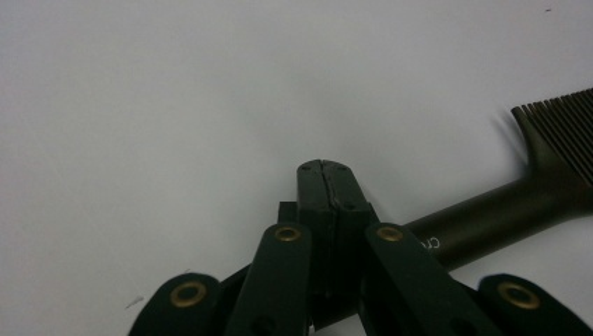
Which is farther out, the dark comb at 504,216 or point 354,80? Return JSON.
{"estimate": "point 354,80"}

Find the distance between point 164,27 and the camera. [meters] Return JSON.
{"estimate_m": 0.137}

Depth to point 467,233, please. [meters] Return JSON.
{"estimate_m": 0.088}

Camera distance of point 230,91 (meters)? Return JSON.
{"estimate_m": 0.128}

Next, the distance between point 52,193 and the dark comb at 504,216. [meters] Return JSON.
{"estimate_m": 0.163}

